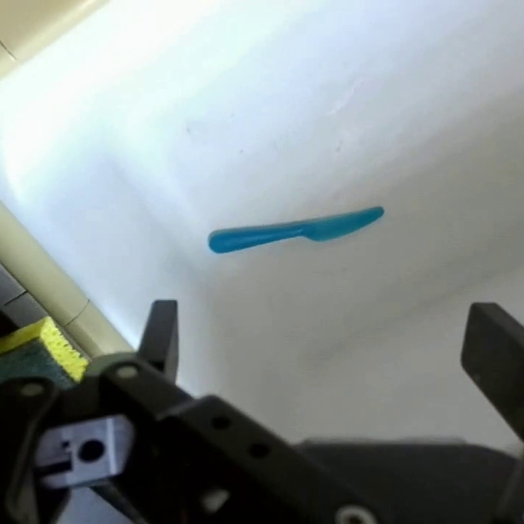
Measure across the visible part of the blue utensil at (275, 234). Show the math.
Real span ≈ 16.5 cm
Edges: (209, 244), (376, 220)
Span in pixels = √((376 - 209)² + (244 - 220)²) = 169 px
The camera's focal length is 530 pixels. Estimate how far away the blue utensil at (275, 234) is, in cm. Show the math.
Depth = focal length × real span / span in pixels = 530 × 16.5 / 169 = 51.7 cm
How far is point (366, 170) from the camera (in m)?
0.496
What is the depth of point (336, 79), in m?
0.457
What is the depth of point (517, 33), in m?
0.444
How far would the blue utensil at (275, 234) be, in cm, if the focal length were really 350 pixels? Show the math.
Depth = focal length × real span / span in pixels = 350 × 16.5 / 169 = 34.2 cm
